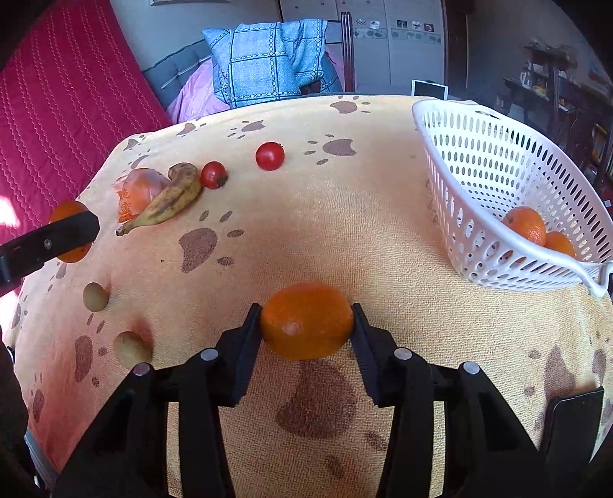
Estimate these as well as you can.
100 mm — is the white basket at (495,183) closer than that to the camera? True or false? false
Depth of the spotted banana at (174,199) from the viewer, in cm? 18.2 cm
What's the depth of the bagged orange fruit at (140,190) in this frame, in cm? 19.0 cm
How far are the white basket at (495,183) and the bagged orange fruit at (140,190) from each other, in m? 0.350 m
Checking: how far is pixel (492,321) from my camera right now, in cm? 10.5 cm
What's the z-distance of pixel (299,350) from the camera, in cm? 9.9 cm
